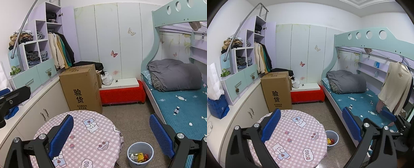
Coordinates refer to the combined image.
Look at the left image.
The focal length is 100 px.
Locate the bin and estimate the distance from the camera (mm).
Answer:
(140, 155), 797 mm

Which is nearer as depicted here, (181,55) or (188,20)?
(188,20)

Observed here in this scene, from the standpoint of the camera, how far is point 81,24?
1.60 meters

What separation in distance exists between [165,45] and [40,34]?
6.650 ft

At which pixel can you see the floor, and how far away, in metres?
(127, 117), 1.518 metres

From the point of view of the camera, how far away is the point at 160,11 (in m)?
1.04

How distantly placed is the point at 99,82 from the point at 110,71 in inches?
14.69

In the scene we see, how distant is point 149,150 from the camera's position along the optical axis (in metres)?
0.76

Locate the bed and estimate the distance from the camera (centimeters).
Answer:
(186, 107), 87.4 centimeters

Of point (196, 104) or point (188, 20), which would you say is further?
point (196, 104)

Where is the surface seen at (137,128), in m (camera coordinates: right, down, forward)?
(0.463, 0.611, 1.295)

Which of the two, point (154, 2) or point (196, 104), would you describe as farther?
point (154, 2)

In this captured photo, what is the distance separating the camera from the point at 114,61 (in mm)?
1837

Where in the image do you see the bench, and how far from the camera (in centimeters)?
(122, 93), 167.3 centimeters

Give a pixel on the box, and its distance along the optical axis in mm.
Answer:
(81, 90), 1335 mm

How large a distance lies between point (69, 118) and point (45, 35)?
1507 mm

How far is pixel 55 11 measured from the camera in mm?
1413

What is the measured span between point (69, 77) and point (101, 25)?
105.0cm

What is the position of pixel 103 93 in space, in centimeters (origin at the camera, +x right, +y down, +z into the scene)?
(0.0, 15.0, 170.7)

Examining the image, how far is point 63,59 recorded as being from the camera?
140.0 cm

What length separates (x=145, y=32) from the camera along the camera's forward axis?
5.044 ft

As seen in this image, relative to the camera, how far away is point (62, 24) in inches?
60.14
